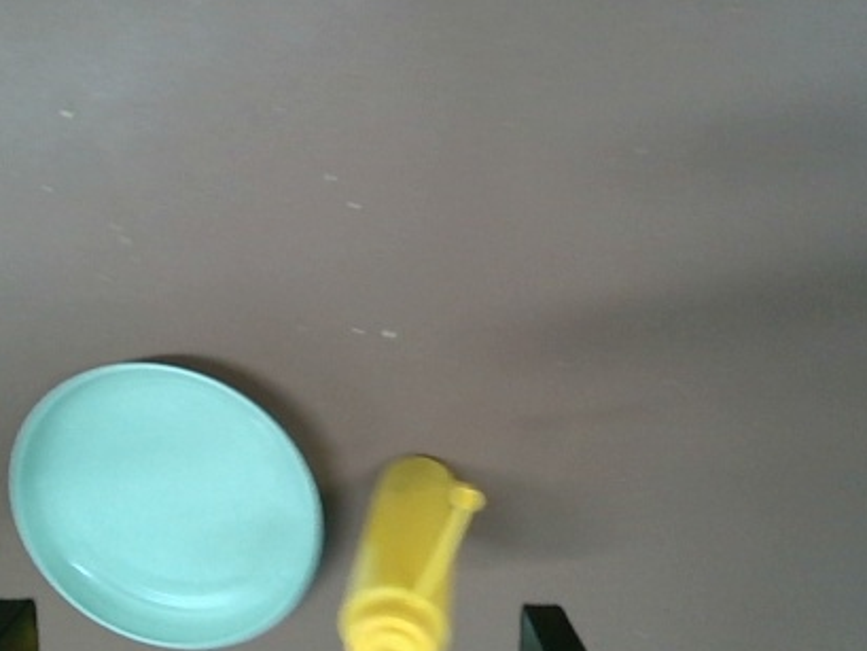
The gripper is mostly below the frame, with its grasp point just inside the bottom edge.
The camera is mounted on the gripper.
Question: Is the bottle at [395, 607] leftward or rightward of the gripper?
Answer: right

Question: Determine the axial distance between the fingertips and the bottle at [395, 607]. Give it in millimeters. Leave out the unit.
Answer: 185

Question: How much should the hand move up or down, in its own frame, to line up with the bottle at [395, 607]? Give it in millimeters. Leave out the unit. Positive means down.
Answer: 86

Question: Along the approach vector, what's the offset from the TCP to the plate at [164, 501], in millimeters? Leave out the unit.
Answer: 356

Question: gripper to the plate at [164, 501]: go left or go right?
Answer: left

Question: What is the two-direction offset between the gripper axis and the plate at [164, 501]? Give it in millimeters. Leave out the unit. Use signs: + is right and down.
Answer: [-101, 96]

